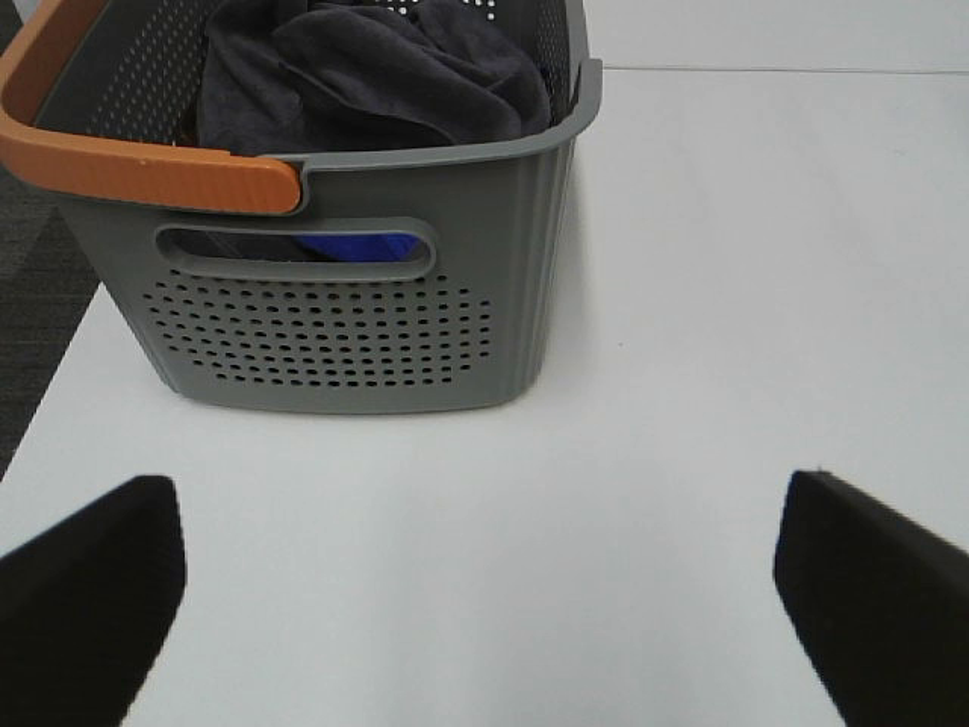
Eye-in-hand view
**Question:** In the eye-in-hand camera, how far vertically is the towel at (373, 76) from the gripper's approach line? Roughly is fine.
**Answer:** That's 0.05 m up, gripper frame.

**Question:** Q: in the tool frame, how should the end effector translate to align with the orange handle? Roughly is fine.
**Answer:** 0.13 m left and 0.03 m up.

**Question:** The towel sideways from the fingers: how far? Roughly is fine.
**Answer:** It comes to 0.07 m left.

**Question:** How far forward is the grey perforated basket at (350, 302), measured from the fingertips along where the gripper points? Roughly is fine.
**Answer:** It's 0.24 m.

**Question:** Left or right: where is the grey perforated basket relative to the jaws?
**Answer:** I'm going with left.

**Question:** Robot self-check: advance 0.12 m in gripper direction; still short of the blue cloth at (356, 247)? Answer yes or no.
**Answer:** Yes

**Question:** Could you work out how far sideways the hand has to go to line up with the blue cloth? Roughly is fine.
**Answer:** About 0.06 m left.

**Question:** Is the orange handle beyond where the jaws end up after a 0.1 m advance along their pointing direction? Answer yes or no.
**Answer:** Yes

